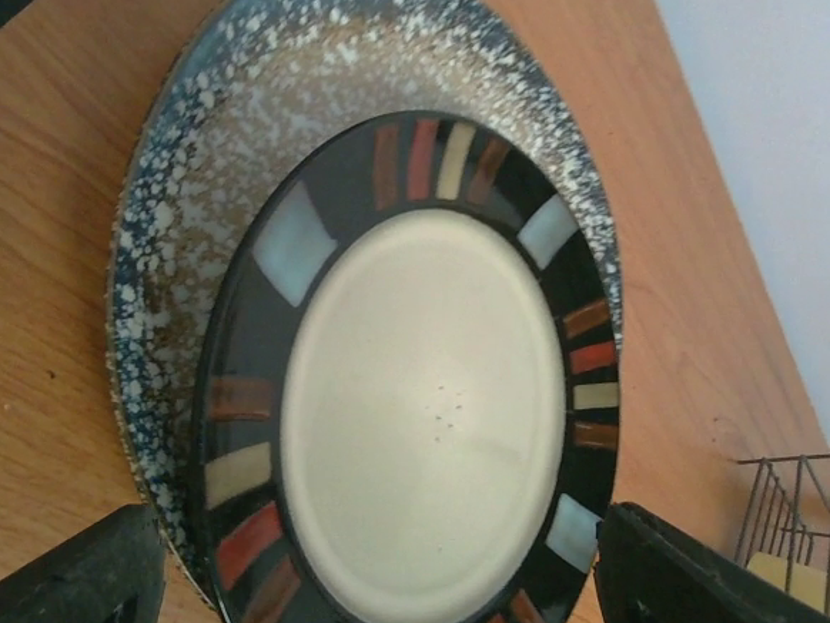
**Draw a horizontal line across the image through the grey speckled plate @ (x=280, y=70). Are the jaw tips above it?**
no

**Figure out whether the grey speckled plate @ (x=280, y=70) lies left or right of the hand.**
left

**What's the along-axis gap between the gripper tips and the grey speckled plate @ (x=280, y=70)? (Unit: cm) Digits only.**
13.1

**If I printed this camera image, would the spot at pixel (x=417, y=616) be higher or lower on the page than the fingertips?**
lower

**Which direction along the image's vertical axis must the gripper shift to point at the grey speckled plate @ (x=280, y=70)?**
up

